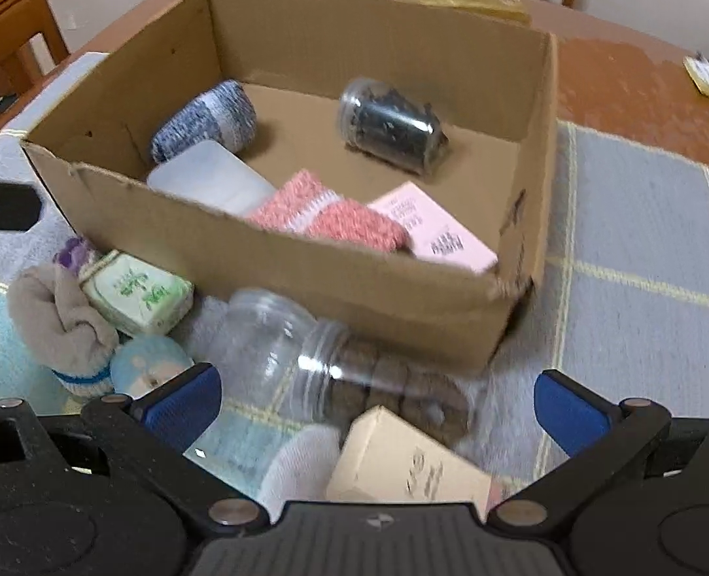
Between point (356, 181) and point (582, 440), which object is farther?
point (356, 181)

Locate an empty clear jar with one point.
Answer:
(259,340)

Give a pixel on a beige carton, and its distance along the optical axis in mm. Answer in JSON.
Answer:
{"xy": [406, 467], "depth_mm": 190}

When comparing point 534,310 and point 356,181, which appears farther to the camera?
point 356,181

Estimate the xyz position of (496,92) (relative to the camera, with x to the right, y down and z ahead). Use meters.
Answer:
(0.106, -0.146, 0.333)

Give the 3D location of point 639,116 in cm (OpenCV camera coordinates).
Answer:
(28.1, -16.7, 40.0)

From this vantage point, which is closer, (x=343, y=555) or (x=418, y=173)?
(x=343, y=555)

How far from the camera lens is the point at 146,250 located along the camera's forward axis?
0.875ft

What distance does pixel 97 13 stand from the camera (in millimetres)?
1409

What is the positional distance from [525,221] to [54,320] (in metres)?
0.251

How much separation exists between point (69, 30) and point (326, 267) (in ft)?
6.633

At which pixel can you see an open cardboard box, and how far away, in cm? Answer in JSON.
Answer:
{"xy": [331, 274], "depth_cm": 20.6}

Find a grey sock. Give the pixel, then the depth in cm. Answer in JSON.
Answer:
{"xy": [63, 317], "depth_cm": 22.4}

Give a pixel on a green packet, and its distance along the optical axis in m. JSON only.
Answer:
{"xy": [141, 294], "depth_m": 0.262}

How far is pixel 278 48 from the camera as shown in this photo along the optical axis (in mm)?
369

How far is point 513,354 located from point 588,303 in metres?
0.066

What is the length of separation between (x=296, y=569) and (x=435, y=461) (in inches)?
6.42

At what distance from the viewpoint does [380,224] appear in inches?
10.22

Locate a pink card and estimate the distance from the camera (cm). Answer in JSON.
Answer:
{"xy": [439, 235], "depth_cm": 28.0}

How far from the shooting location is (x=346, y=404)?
0.222m

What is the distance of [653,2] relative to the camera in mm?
833

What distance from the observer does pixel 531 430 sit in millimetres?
245

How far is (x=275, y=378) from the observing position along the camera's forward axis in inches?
10.54
